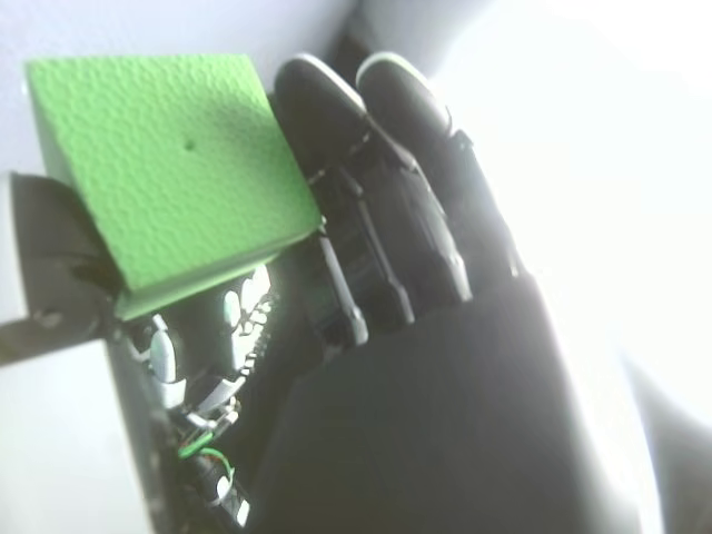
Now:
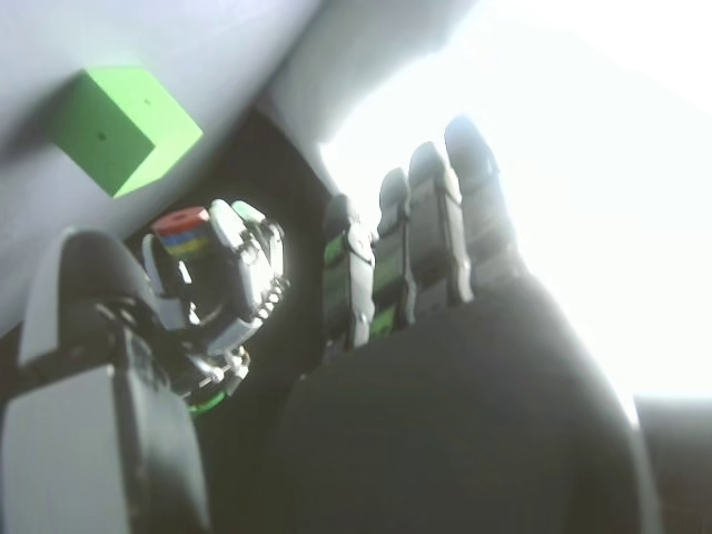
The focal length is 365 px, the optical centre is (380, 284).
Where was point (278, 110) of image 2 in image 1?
[378, 35]
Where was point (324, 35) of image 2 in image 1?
out of view
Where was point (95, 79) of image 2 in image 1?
out of view
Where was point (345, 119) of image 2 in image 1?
[476, 39]
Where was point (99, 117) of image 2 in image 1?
out of view
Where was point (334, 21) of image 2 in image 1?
out of view
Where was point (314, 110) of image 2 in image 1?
[429, 29]
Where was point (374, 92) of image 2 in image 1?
out of view
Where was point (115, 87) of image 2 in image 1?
out of view
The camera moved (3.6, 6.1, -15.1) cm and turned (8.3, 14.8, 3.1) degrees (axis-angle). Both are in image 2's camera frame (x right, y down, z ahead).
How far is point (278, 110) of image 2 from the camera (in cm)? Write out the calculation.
Match in image 1: (378, 35)
Lens distortion: small
Without the rotation = (378, 35) rotated by (-8.3, -14.8, -3.1) degrees = (274, 101)
Disparity in y = 101 - 110 = -9 px, too small to triangulate
Estimated depth ≈ 58.2 cm
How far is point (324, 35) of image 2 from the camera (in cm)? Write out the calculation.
Match in image 1: out of view, so can't triangulate
Estimated depth ≈ 46.9 cm
